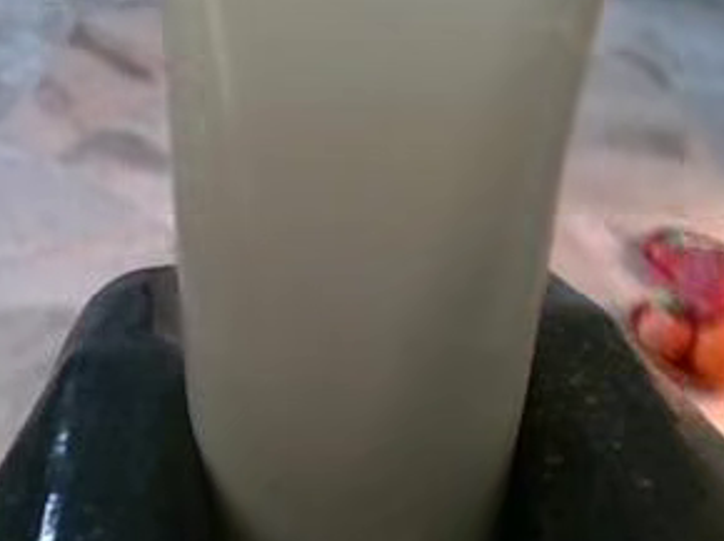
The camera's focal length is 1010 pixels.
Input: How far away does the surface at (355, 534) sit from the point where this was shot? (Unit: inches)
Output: 2.4
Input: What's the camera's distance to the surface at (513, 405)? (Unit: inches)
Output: 2.4
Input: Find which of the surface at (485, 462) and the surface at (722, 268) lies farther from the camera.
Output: surface at (722, 268)
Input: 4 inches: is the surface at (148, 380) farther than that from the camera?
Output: Nope
